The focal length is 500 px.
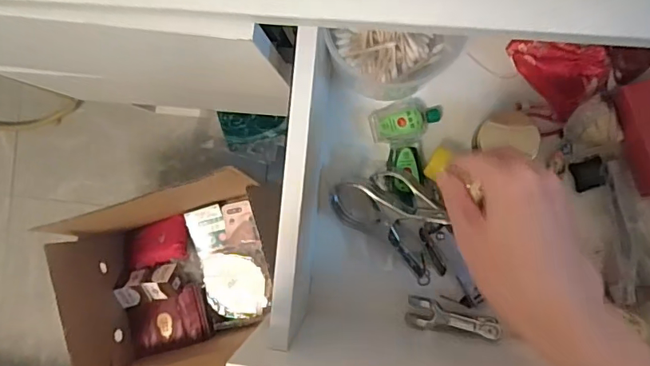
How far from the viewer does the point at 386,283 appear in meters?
0.471

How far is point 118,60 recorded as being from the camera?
0.938m

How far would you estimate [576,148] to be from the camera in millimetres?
464

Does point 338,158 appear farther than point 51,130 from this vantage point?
No

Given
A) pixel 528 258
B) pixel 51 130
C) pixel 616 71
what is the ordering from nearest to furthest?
pixel 528 258
pixel 616 71
pixel 51 130

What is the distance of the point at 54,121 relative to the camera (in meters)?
1.139

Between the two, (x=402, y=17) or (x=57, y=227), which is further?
(x=57, y=227)

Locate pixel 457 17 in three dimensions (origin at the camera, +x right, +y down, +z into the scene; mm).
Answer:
(85, -106, 321)

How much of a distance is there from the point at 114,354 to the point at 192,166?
42.0 cm

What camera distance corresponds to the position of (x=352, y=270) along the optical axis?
47.6 centimetres

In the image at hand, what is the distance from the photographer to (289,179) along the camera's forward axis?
35.9 centimetres

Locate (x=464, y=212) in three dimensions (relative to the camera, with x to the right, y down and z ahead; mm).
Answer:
(84, 17, 300)

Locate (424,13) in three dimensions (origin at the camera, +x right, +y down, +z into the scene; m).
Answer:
(0.064, -0.109, 0.322)

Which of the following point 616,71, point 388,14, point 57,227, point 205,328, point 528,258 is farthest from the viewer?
point 205,328

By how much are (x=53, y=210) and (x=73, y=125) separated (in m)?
0.200

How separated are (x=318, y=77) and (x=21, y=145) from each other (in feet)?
3.232

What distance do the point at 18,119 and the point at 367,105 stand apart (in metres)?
1.012

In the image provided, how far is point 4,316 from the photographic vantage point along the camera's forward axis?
3.910 ft

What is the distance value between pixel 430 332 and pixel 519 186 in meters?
0.226

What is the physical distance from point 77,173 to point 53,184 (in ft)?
0.194

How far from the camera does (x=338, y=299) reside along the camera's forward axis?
47.6 cm

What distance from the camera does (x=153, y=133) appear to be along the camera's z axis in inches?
45.23

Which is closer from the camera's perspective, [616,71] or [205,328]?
[616,71]
